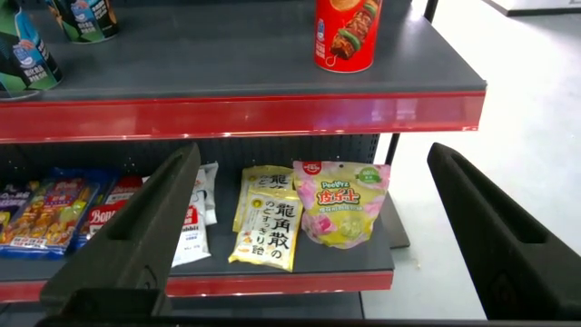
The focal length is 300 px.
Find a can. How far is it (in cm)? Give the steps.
Location: (346, 17)
Endpoints: (315, 36), (376, 36)
Span in pixels = 376 - 315 = 61 px
Actual span ≈ 6.0 cm
Distance = focal length * actual span / span in pixels = 300 * 6.0 / 61 = 29.5 cm
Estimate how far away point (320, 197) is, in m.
0.575
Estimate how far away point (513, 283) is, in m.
0.076
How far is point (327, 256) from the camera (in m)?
0.630
